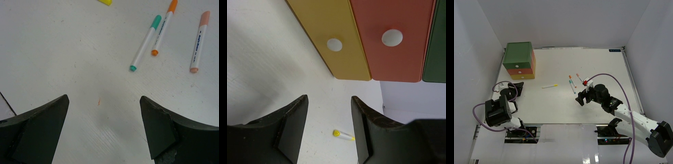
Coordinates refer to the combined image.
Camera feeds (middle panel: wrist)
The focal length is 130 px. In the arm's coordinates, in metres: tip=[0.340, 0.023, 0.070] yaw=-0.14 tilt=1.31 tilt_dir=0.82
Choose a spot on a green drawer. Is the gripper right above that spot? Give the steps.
Green drawer: pixel (435, 44)
Where the gripper would land: (291, 96)
Gap right in the image ≈ 0.045 m
Gap up in the image ≈ 0.059 m
Image right, in the arm's axes = (cos(yaw), sin(yaw)) = (cos(-0.14), sin(-0.14)) = (0.990, -0.140)
Image up, in the arm's axes = (-sin(yaw), cos(yaw)) = (0.140, 0.990)
Move = gap right * image right + gap up * image up = 0.045 * (0.990, -0.140) + 0.059 * (0.140, 0.990) = (0.053, 0.052) m
Goal = tip + move = (0.340, 0.023) + (0.053, 0.052) = (0.393, 0.075) m
Length of the move = sqrt(0.053^2 + 0.052^2) = 0.074 m
Lined up (within 0.02 m)? 0.074 >= 0.02, so no
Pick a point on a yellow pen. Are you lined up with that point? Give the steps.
Yellow pen: pixel (343, 134)
Where the gripper would land: (291, 96)
Gap right in the image ≈ 0.172 m
Gap up in the image ≈ -0.103 m
Image right, in the arm's axes = (cos(yaw), sin(yaw)) = (cos(-0.14), sin(-0.14)) = (0.990, -0.140)
Image up, in the arm's axes = (-sin(yaw), cos(yaw)) = (0.140, 0.990)
Move = gap right * image right + gap up * image up = 0.172 * (0.990, -0.140) + (-0.103) * (0.140, 0.990) = (0.156, -0.126) m
Goal = tip + move = (0.340, 0.023) + (0.156, -0.126) = (0.496, -0.103) m
Length of the move = sqrt(0.156^2 + (-0.126)^2) = 0.201 m
Lined up (within 0.02 m)? 0.201 >= 0.02, so no
